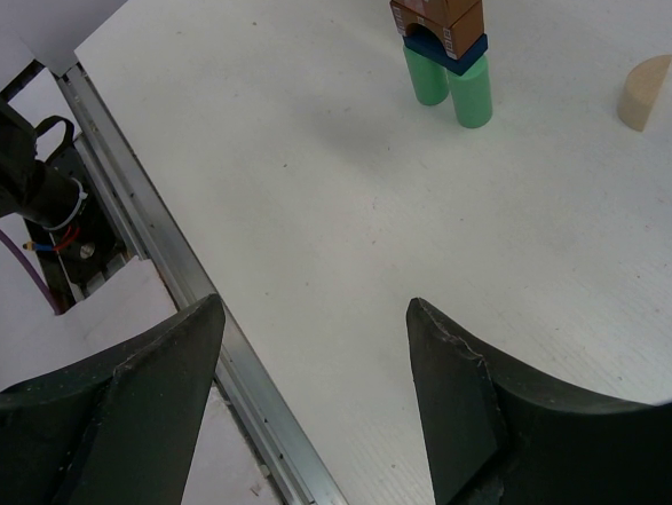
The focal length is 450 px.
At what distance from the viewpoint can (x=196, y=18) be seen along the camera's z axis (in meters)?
0.583

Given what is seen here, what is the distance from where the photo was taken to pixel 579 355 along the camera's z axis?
0.289 m

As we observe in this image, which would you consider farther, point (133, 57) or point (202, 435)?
point (133, 57)

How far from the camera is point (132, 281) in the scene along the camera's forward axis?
45.2cm

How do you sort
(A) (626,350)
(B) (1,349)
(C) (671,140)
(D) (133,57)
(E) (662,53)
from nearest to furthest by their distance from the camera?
1. (A) (626,350)
2. (C) (671,140)
3. (E) (662,53)
4. (B) (1,349)
5. (D) (133,57)

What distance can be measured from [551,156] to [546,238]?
69 millimetres

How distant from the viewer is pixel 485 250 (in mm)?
336

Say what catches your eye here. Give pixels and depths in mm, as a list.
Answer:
- flat blue slab (459, 64): 319 mm
- brown arch (436, 23): 297 mm

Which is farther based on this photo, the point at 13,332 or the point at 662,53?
the point at 13,332

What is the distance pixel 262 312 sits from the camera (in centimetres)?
38.5

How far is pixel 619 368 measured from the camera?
0.913ft

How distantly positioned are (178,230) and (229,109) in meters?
0.147

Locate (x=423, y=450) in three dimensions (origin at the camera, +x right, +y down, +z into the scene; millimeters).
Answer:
(59, 134, 301)

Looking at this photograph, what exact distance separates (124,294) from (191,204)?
11.3 centimetres

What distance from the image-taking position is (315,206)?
1.332 feet

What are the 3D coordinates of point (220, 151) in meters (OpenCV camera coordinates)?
(-0.123, -0.107, 0.475)

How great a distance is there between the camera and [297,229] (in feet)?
1.324

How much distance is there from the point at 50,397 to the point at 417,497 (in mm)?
283
